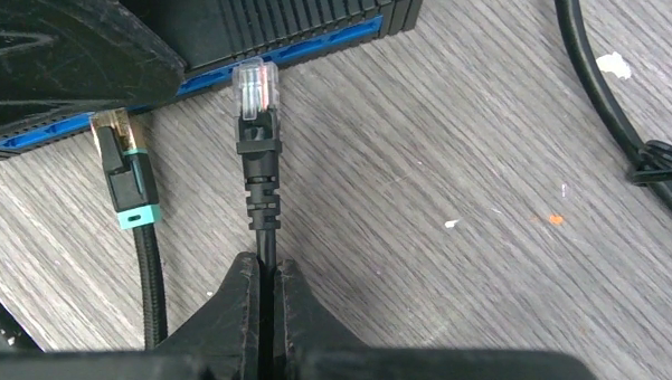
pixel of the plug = (x=255, y=84)
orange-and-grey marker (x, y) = No orange-and-grey marker in view
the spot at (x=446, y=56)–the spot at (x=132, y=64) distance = 8.9 cm
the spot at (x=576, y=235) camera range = 14.8 cm
